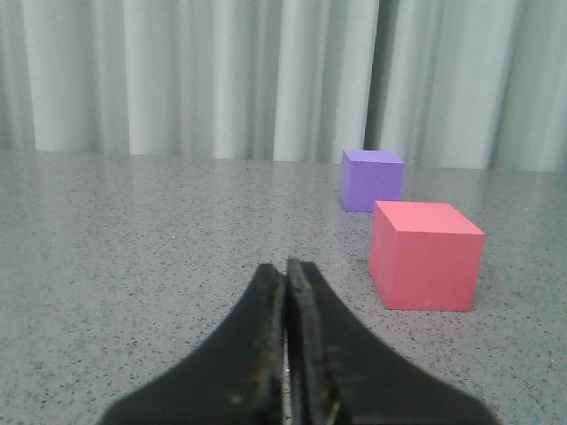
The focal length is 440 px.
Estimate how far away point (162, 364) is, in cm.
24.4
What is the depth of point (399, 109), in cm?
67.1
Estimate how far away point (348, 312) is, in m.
0.087
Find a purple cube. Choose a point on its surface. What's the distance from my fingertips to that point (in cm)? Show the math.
Where the fingertips would meet: pixel (282, 318), depth ≈ 11.6 cm
Purple cube: pixel (370, 173), depth ≈ 47.8 cm
Forward = object depth - fingertip depth = 47.8 - 11.6 = 36.2 cm
Right of the fingertips ≈ 9.5 cm
Down from the fingertips ≈ -5.7 cm
Total distance = √(forward² + right² + down²) = √(36.2² + 9.5² + (-5.7)²) = 37.9 cm
